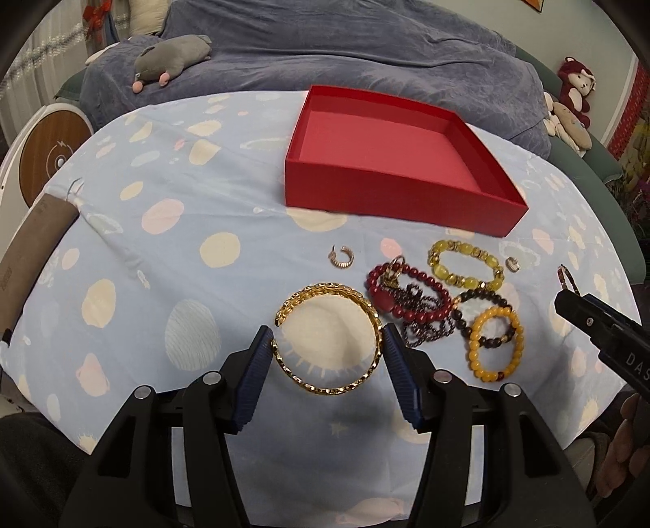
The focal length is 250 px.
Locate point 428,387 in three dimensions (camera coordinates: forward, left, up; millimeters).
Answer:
(70, -34, -41)

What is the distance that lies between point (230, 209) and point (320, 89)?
253mm

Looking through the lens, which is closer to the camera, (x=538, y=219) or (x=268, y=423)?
(x=268, y=423)

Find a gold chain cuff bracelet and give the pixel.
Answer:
(309, 382)

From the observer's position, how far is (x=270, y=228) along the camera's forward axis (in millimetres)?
201

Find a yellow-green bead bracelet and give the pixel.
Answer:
(467,264)

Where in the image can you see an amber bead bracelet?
(496, 345)

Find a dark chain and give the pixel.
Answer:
(427, 329)

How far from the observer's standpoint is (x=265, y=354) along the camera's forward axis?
0.103 m

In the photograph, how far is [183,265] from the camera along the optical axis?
174mm

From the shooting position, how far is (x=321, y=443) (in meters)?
0.118

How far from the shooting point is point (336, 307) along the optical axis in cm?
17.0

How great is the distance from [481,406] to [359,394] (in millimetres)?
90

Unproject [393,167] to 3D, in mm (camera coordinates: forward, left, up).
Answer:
(272, -80, 114)

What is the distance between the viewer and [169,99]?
2.151 feet

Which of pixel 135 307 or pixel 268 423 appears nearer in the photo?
pixel 268 423

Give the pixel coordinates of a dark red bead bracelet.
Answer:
(410, 297)

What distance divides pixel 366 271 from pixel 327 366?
78 mm

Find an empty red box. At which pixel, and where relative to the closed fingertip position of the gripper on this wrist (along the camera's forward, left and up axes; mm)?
[390, 163], offset (146, -78, 156)

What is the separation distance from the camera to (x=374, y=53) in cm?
86.3

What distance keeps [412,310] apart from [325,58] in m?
1.080

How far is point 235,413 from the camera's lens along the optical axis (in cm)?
6.1

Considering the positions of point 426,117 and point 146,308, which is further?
point 426,117
